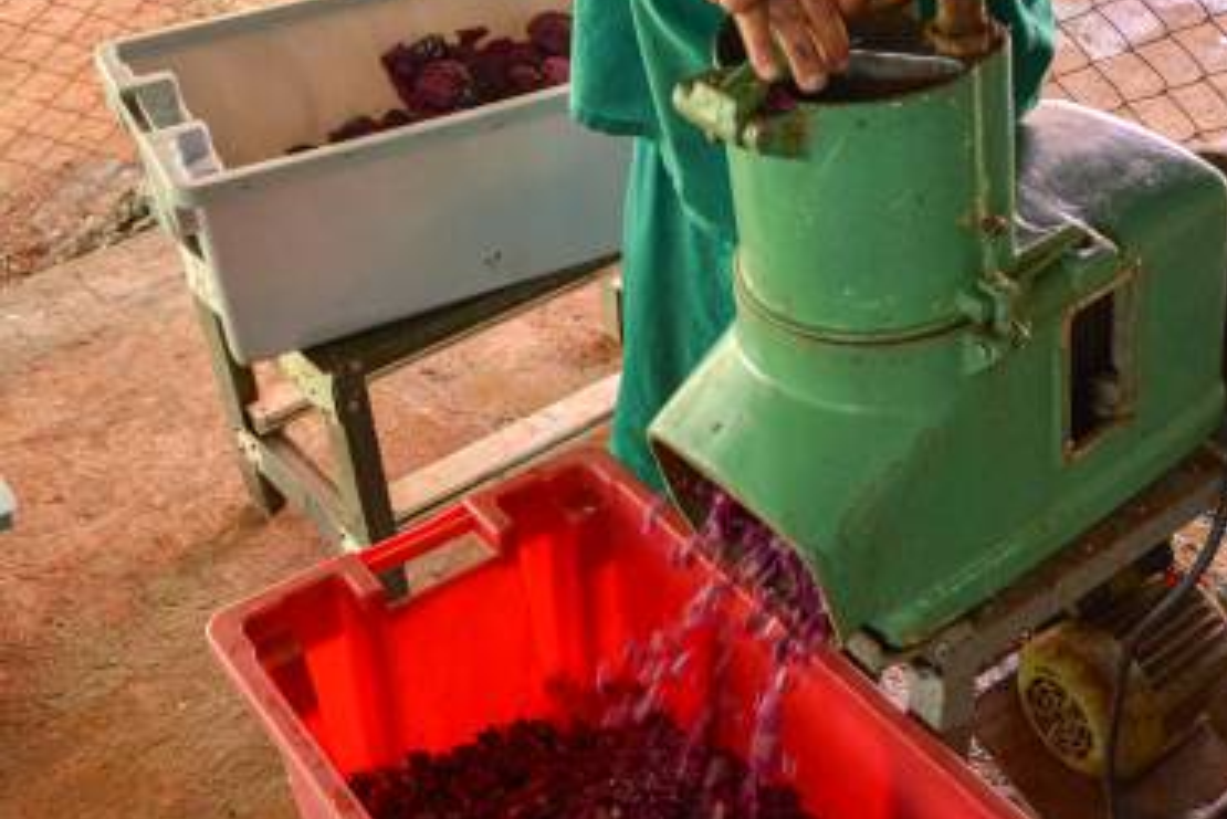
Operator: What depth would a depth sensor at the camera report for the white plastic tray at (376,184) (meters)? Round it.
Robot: 2.1
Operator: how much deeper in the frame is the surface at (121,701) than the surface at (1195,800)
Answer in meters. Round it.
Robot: 0.4
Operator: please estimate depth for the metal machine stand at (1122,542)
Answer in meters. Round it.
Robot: 1.4
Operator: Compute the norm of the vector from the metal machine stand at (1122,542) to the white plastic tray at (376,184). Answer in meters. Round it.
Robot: 0.9
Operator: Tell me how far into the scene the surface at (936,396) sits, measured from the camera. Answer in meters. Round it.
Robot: 1.3
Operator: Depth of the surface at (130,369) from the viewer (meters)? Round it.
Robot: 2.9
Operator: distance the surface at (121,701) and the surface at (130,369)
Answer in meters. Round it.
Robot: 0.7
